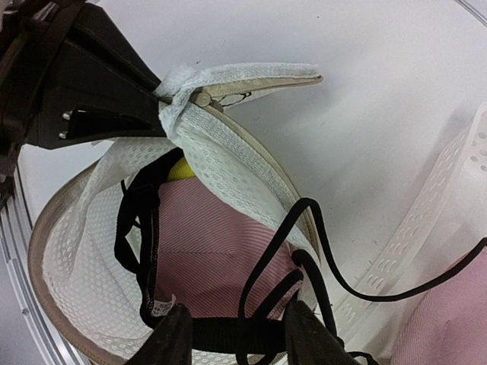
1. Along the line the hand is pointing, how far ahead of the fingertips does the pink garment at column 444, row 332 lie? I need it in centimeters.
1.3 cm.
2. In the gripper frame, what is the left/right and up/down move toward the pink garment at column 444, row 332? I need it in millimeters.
Right by 169 mm, then down by 87 mm.
